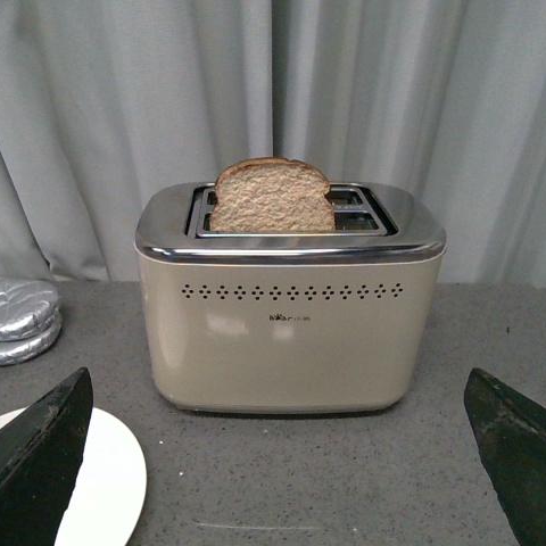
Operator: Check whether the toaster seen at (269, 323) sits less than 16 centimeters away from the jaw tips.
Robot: No.
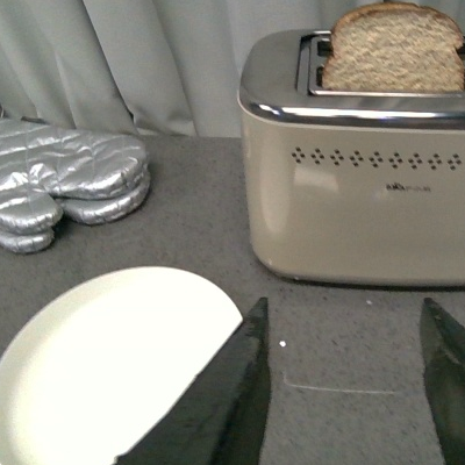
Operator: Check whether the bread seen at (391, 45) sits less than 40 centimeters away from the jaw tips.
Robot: Yes.
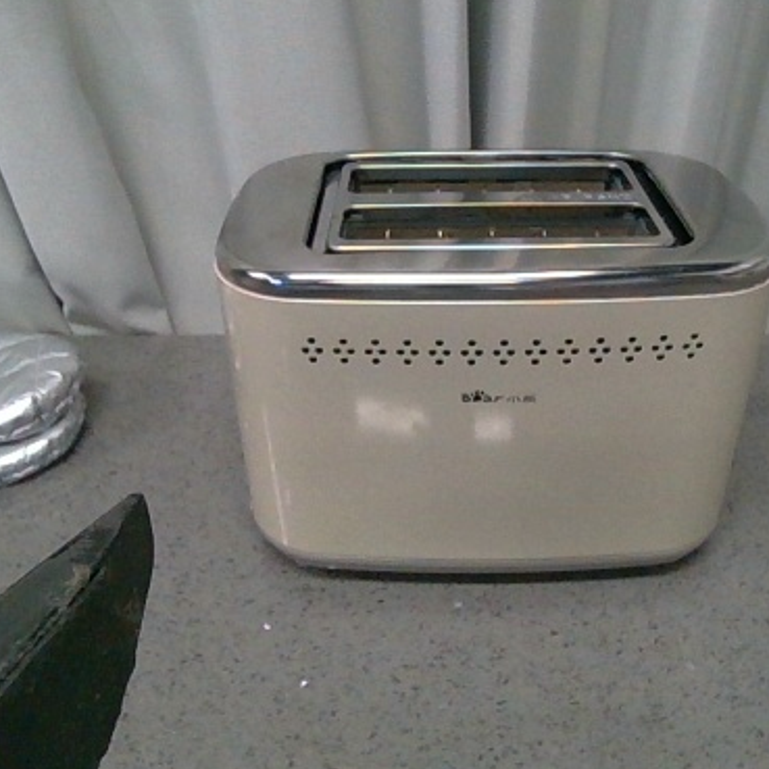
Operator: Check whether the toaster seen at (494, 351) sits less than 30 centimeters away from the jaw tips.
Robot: Yes.
